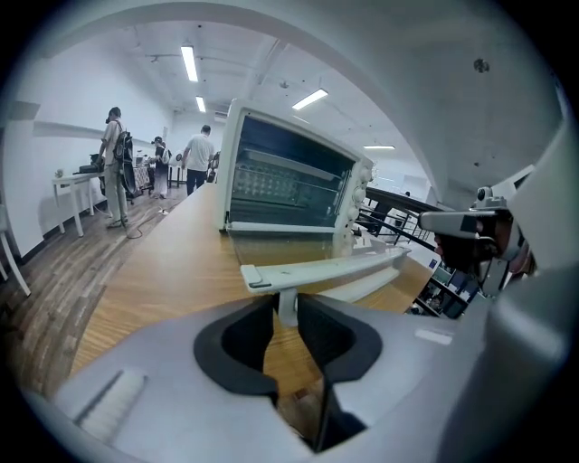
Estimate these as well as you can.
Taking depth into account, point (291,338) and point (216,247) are 20.3 centimeters apart.
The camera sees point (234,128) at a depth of 19.3 centimeters.
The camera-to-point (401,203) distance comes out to 78.8 centimeters.
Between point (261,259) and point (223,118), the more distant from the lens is point (223,118).
